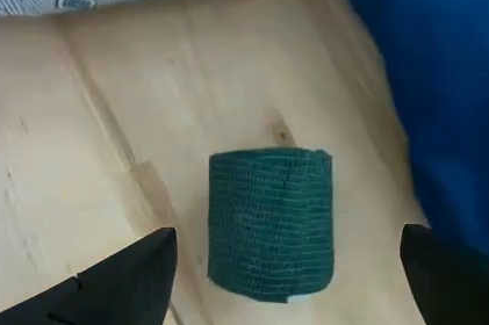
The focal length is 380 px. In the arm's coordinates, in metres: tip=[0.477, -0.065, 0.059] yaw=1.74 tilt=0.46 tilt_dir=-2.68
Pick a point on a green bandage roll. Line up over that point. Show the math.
Green bandage roll: pixel (271, 243)
Going straight down, the gripper lands at: (302, 243)
Error right in the image ≈ -0.010 m
Error up in the image ≈ 0.000 m
Image right, in the arm's axes = (cos(yaw), sin(yaw)) = (cos(1.74), sin(1.74)) = (-0.168, 0.986)
Image up, in the arm's axes = (-sin(yaw), cos(yaw)) = (-0.986, -0.168)
Move = error right × image right + error up × image up = -0.010 × (-0.168, 0.986) + 0.000 × (-0.986, -0.168) = (0.002, -0.010) m
Target = tip + move = (0.477, -0.065) + (0.002, -0.010) = (0.479, -0.075) m
Length of the move = √(0.002² + (-0.010)²) = 0.010 m
Already lined up (within 0.02 m)? 0.010 < 0.02, so yes
